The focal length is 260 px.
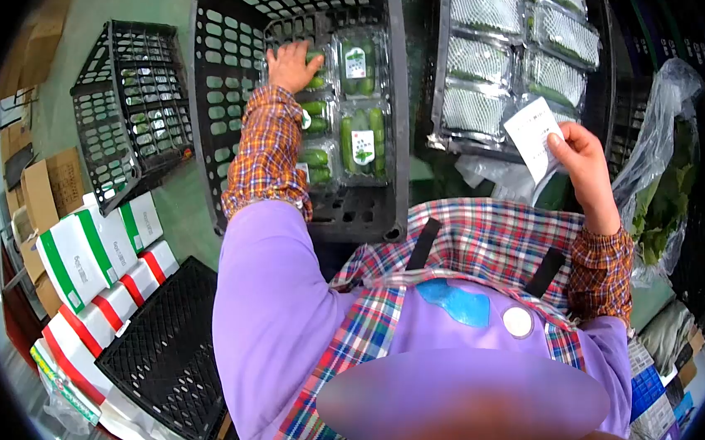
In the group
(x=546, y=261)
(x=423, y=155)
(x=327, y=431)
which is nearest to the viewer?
(x=327, y=431)

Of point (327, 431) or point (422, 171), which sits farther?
point (422, 171)

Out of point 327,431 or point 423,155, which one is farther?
point 423,155

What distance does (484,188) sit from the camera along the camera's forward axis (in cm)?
57.3

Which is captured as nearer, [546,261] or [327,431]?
[327,431]

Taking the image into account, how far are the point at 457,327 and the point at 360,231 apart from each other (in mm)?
224

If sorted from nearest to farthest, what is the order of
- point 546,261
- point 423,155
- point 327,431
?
point 327,431
point 546,261
point 423,155

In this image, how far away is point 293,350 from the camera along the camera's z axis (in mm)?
138

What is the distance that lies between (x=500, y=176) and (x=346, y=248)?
1.161 ft

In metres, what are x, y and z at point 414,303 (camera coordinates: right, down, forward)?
(0.055, 0.076, 0.217)

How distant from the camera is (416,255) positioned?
461 millimetres

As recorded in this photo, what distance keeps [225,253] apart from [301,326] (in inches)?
4.41

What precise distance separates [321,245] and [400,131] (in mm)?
200

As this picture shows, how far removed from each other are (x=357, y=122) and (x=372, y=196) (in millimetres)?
147

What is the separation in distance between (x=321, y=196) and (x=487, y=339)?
0.44m

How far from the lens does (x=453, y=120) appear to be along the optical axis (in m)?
0.44

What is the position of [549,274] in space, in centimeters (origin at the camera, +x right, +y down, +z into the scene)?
(29.6, 8.5, 29.2)

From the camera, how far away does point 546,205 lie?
1.727ft

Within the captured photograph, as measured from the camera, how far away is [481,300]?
0.22 meters

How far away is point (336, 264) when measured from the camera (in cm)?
36.8

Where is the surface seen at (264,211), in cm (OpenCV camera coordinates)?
(-8.6, -0.8, 23.9)

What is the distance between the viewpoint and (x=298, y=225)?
255 millimetres

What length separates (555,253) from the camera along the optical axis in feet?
0.95
